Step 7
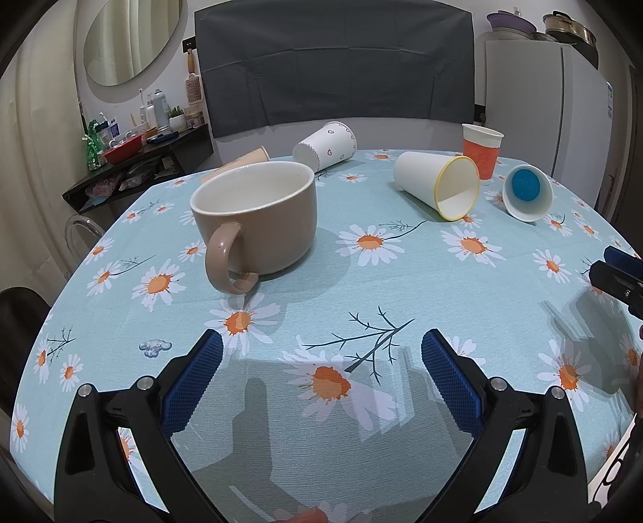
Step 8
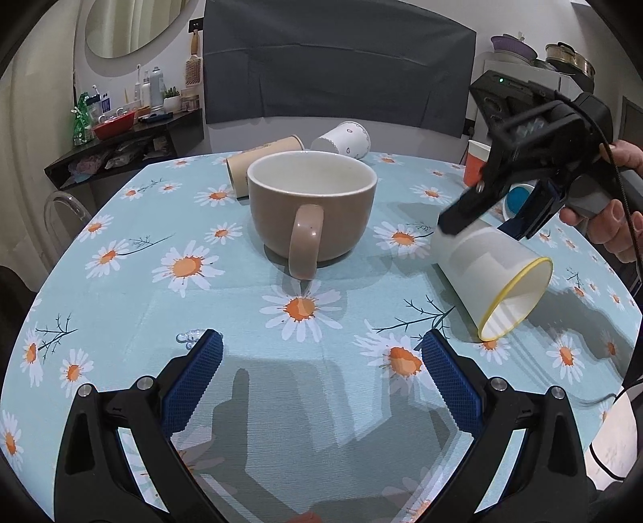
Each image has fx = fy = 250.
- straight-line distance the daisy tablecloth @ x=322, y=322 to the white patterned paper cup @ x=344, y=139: 306 millimetres
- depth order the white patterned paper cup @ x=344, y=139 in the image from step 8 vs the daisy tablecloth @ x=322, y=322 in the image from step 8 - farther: The white patterned paper cup
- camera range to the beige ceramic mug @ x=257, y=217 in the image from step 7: 146 millimetres
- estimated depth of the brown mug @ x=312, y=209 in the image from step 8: 141 millimetres
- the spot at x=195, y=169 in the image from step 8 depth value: 366 millimetres
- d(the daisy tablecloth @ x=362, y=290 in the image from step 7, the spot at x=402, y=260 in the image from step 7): 50 millimetres
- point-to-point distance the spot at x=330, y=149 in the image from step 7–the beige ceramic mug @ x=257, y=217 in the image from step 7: 258 millimetres
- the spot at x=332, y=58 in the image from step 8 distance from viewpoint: 705 millimetres
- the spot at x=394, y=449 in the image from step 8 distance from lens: 97 millimetres
